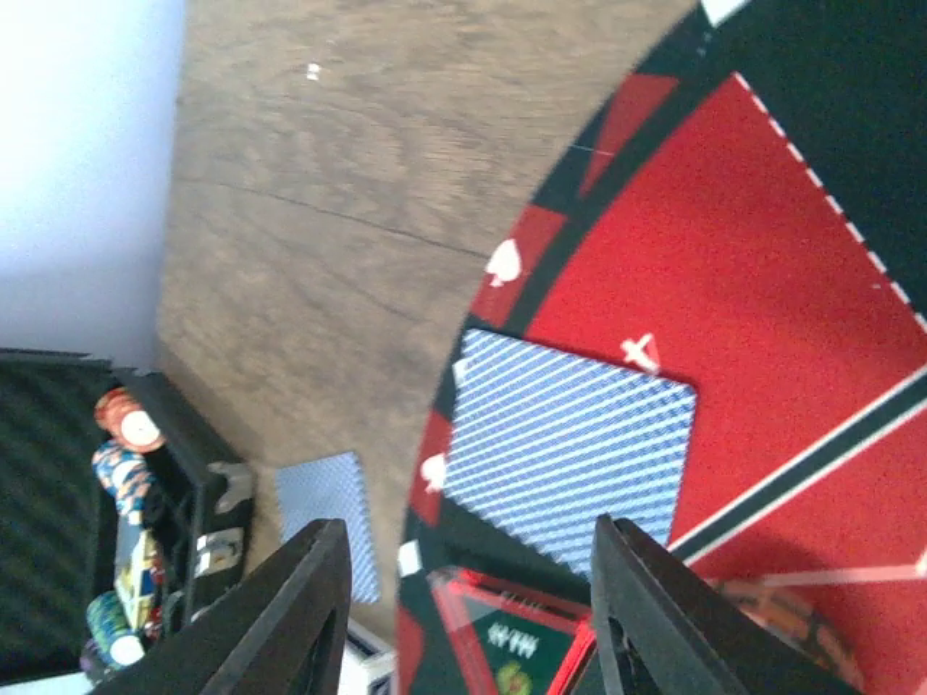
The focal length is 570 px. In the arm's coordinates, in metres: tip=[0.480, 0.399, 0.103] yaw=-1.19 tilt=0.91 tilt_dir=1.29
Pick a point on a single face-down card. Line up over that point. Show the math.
Single face-down card: at (572, 449)
Where the gripper would land: (676, 492)
Offset right in the picture ≈ -0.032 m
Offset up in the picture ≈ 0.009 m
Picture right, in the arm's axes = (cos(yaw), sin(yaw)) = (cos(-1.19), sin(-1.19)) = (0.372, -0.928)
Picture up, in the arm's axes = (-sin(yaw), cos(yaw)) = (0.928, 0.372)
Move = offset right × picture right + offset up × picture up = -0.032 × (0.372, -0.928) + 0.009 × (0.928, 0.372) = (-0.004, 0.033) m
Target = tip + move = (0.480, 0.399) + (-0.004, 0.033) = (0.476, 0.432) m
Distance to move = √((-0.004)² + 0.033²) = 0.033 m
Lined up before moving (within 0.02 m)? 0.033 ≥ 0.02, so no
